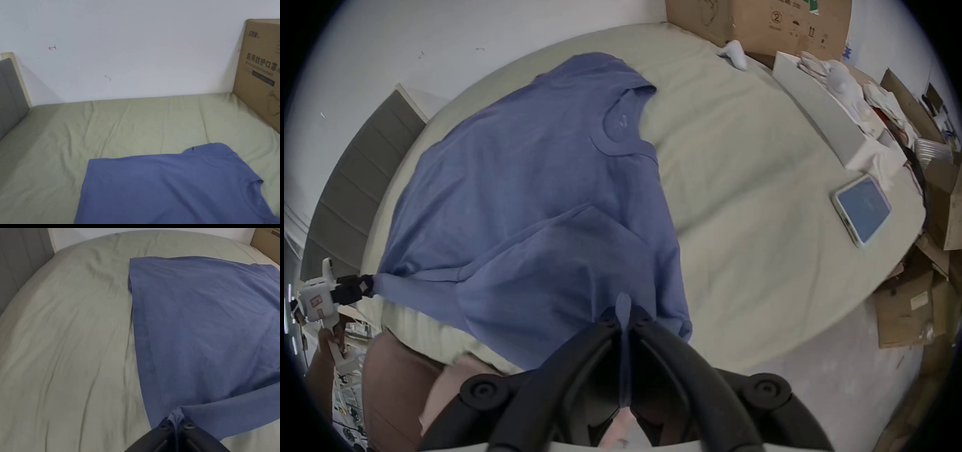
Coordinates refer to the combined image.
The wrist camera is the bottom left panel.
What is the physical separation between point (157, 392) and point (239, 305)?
231mm

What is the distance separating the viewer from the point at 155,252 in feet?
1.393

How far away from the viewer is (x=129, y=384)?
0.159 m

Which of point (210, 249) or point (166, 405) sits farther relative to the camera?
point (210, 249)

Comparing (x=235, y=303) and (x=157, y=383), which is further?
(x=235, y=303)

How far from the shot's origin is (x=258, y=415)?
0.100m

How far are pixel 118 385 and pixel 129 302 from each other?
153 mm

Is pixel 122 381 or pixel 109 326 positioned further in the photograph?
pixel 109 326

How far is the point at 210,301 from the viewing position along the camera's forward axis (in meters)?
0.235

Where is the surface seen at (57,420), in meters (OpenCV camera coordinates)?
(-0.109, 0.091, 0.140)

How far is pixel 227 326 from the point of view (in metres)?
0.196

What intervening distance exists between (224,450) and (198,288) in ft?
0.928

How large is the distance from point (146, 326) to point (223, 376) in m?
0.129

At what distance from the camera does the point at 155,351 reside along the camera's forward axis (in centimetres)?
18.0

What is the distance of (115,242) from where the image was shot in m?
0.583

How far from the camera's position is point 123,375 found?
16.7 cm

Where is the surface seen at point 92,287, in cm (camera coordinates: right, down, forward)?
(-11.6, -12.4, 31.1)
